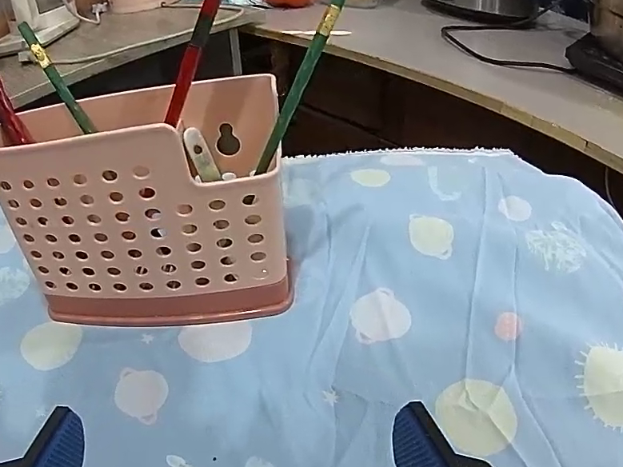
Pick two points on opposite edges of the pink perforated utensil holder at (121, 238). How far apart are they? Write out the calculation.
Real span ≈ 15.9 cm
Opposite edges: (122, 93), (151, 326)
Span in pixels = √((151 - 122)² + (326 - 93)²) = 235 px
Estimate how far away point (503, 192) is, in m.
0.372
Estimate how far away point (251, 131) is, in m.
0.305
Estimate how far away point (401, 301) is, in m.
0.327
